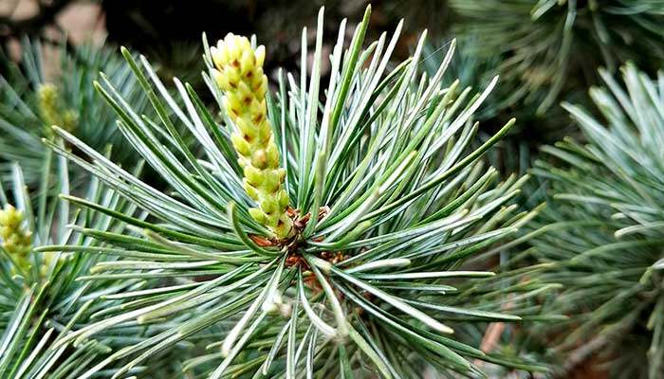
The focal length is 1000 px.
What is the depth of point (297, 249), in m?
0.216
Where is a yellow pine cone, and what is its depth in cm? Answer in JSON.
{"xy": [253, 130], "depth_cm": 20.0}
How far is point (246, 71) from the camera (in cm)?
19.2
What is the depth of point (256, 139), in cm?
20.2
